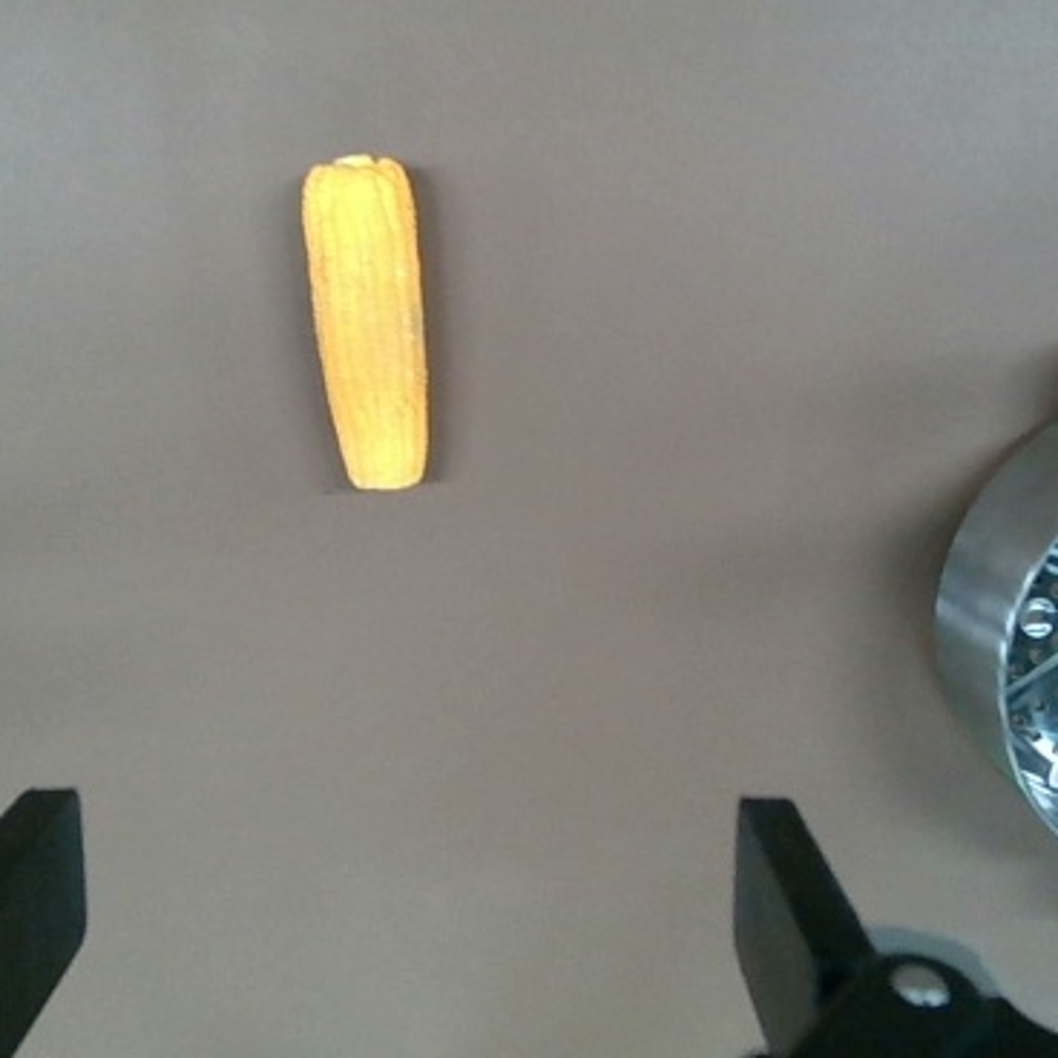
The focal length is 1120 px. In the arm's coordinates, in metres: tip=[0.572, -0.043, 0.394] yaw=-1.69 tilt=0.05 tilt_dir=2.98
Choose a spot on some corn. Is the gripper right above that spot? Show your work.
Corn: at (355, 199)
Where the gripper would land: (465, 408)
Gap right in the picture ≈ -0.046 m
Gap up in the picture ≈ 0.100 m
Picture right, in the arm's axes = (cos(yaw), sin(yaw)) = (cos(-1.69), sin(-1.69)) = (-0.119, -0.993)
Picture up, in the arm's axes = (-sin(yaw), cos(yaw)) = (0.993, -0.119)
Move = gap right × picture right + gap up × picture up = -0.046 × (-0.119, -0.993) + 0.100 × (0.993, -0.119) = (0.105, 0.034) m
Target = tip + move = (0.572, -0.043) + (0.105, 0.034) = (0.677, -0.009) m
Distance to move = √(0.105² + 0.034²) = 0.110 m
Lined up (within 0.02 m)? 0.110 ≥ 0.02, so no
